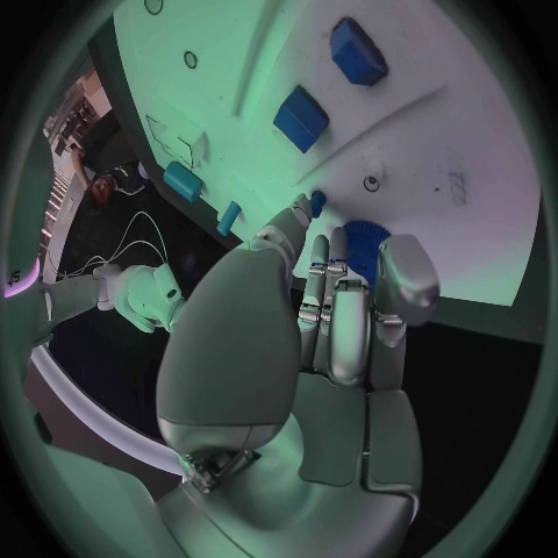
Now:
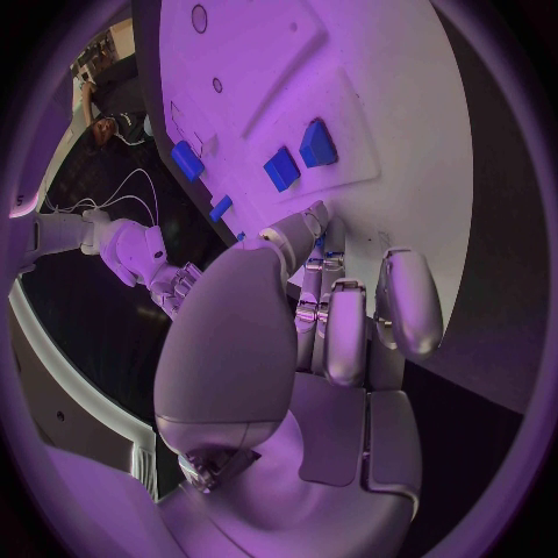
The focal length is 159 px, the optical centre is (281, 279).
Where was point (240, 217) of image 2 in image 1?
[251, 223]
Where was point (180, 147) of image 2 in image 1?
[171, 168]
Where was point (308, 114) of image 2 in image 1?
[328, 19]
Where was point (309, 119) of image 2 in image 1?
[331, 25]
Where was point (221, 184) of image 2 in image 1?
[224, 192]
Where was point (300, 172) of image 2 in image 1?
[328, 117]
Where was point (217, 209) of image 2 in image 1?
[224, 222]
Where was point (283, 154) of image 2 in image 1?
[298, 96]
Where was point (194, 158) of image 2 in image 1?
[188, 174]
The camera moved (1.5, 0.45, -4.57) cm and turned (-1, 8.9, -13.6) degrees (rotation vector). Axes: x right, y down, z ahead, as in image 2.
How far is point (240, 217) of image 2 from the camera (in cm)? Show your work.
Match in image 1: (251, 223)
Lens distortion: too large to triangulate
Depth ≈ 27.3 cm
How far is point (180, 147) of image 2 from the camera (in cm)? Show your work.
Match in image 1: (171, 168)
Lens distortion: too large to triangulate
Depth ≈ 20.4 cm
